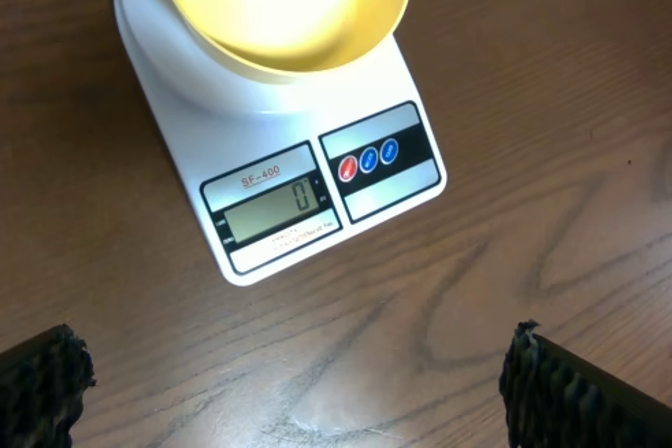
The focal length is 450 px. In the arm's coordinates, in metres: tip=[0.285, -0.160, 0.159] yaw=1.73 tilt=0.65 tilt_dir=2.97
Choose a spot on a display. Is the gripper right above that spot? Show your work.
Display: pixel (288, 202)
Going straight down, the gripper lands at: (227, 302)
Error right in the image ≈ 0.030 m
Error up in the image ≈ 0.056 m
Image right, in the arm's axes = (cos(yaw), sin(yaw)) = (cos(1.73), sin(1.73)) = (-0.159, 0.987)
Image up, in the arm's axes = (-sin(yaw), cos(yaw)) = (-0.987, -0.159)
Move = error right × image right + error up × image up = 0.030 × (-0.159, 0.987) + 0.056 × (-0.987, -0.159) = (-0.060, 0.021) m
Goal = tip + move = (0.285, -0.160) + (-0.060, 0.021) = (0.225, -0.139) m
Length of the move = √((-0.060)² + 0.021²) = 0.064 m
Lined up (within 0.02 m)? 0.064 ≥ 0.02, so no
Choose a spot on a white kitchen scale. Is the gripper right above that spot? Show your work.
White kitchen scale: pixel (305, 155)
Going straight down, the gripper lands at: (227, 302)
Error right in the image ≈ 0.040 m
Error up in the image ≈ 0.083 m
Image right, in the arm's axes = (cos(yaw), sin(yaw)) = (cos(1.73), sin(1.73)) = (-0.159, 0.987)
Image up, in the arm's axes = (-sin(yaw), cos(yaw)) = (-0.987, -0.159)
Move = error right × image right + error up × image up = 0.040 × (-0.159, 0.987) + 0.083 × (-0.987, -0.159) = (-0.088, 0.026) m
Goal = tip + move = (0.285, -0.160) + (-0.088, 0.026) = (0.197, -0.134) m
Length of the move = √((-0.088)² + 0.026²) = 0.092 m
Lined up (within 0.02 m)? 0.092 ≥ 0.02, so no
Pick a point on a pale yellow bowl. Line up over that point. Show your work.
Pale yellow bowl: pixel (293, 11)
Going straight down, the gripper lands at: (227, 302)
Error right in the image ≈ 0.026 m
Error up in the image ≈ 0.154 m
Image right, in the arm's axes = (cos(yaw), sin(yaw)) = (cos(1.73), sin(1.73)) = (-0.159, 0.987)
Image up, in the arm's axes = (-sin(yaw), cos(yaw)) = (-0.987, -0.159)
Move = error right × image right + error up × image up = 0.026 × (-0.159, 0.987) + 0.154 × (-0.987, -0.159) = (-0.156, 0.001) m
Goal = tip + move = (0.285, -0.160) + (-0.156, 0.001) = (0.129, -0.159) m
Length of the move = √((-0.156)² + 0.001²) = 0.156 m
Lined up to begin with (within 0.02 m)? 0.156 ≥ 0.02, so no
